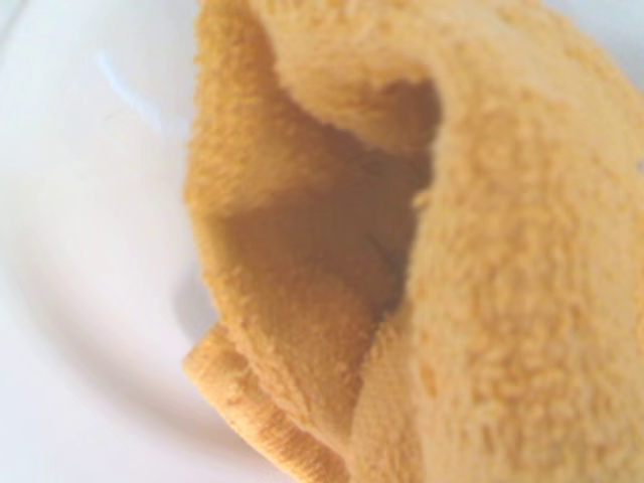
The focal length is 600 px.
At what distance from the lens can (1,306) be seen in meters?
0.161
